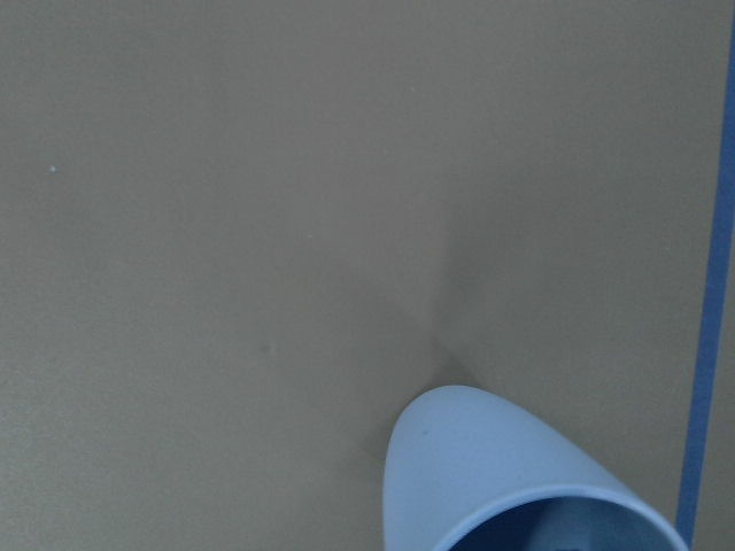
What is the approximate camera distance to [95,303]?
21.5cm

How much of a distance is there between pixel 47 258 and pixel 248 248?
0.257 feet

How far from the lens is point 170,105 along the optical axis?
0.676 feet

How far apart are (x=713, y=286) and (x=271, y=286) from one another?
0.19m

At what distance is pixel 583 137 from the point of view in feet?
0.73

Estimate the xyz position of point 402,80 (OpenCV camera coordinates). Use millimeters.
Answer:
(14, -79, 212)

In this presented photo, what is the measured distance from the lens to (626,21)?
0.22 metres

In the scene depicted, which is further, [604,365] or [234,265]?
[604,365]

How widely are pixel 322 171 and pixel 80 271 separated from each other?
0.10 m

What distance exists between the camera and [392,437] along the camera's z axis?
225mm

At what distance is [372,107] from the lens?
0.21 metres

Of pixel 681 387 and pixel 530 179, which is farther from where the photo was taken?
pixel 681 387

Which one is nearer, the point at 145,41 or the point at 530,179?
the point at 145,41

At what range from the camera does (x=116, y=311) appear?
0.710ft

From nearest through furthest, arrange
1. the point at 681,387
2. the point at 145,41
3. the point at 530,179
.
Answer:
the point at 145,41 < the point at 530,179 < the point at 681,387

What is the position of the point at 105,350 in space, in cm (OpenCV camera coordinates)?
(-10.8, 2.9, 21.8)

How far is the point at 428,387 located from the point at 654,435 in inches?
4.28

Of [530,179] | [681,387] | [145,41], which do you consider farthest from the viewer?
[681,387]

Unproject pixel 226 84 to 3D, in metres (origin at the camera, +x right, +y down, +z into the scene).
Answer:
(-0.055, -0.075, 0.207)

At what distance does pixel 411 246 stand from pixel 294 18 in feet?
0.33

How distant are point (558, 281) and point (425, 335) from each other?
2.44 inches

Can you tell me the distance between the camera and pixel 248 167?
0.21m

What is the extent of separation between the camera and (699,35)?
219 mm
